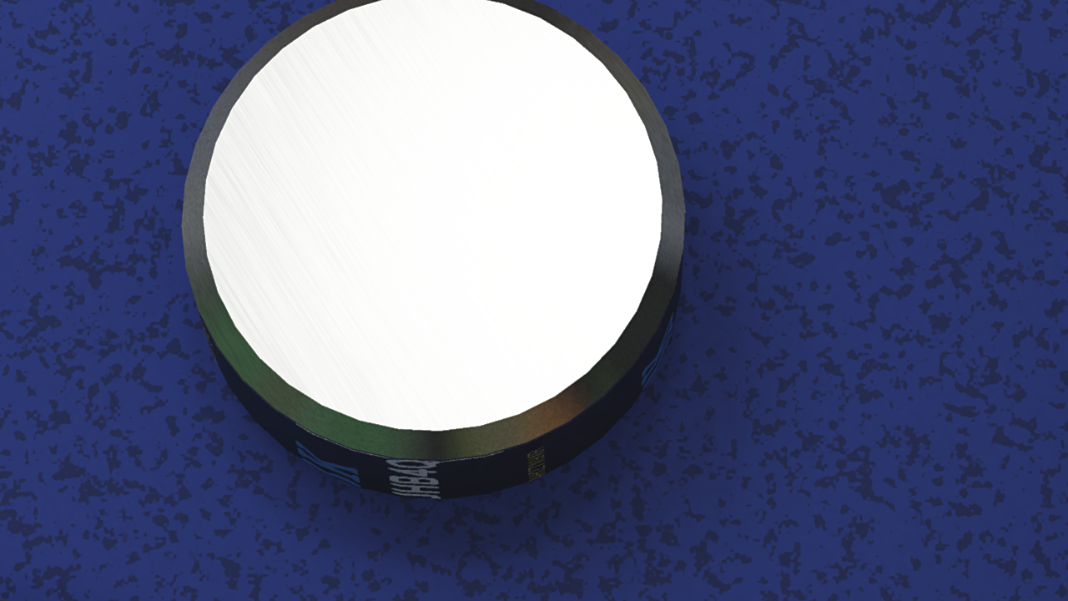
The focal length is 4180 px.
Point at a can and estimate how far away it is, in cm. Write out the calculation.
Location: (435, 241)
Edge pixels: (183, 249), (682, 249)
Apparent span = 682 - 183 = 499 px
Real span ≈ 8.4 cm
Distance from the camera = focal length · real span / apparent span = 4180 · 8.4 / 499 = 70.4 cm
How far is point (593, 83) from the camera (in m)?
0.71
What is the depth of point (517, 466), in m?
0.71
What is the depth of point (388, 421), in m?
0.69
